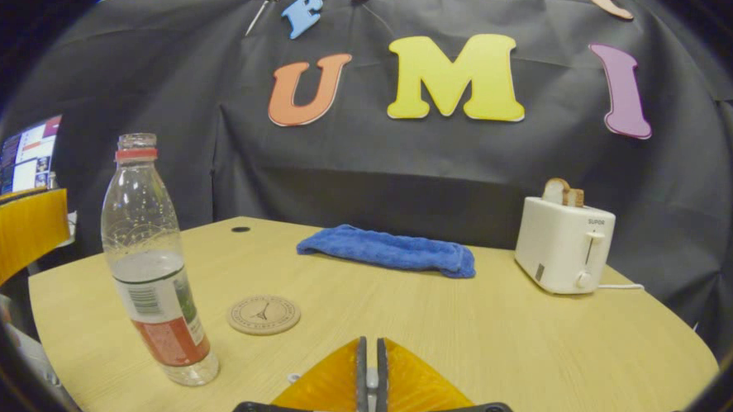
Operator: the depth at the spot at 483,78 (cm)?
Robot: 55.9 centimeters
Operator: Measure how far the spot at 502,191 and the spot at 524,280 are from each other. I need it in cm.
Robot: 24.7 centimeters
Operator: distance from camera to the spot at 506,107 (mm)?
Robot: 539 millimeters
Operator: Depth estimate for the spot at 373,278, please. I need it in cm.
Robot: 41.9 centimeters
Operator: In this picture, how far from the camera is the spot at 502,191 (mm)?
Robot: 559 millimeters
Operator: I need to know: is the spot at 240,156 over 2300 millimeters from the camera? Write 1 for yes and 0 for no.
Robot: 0
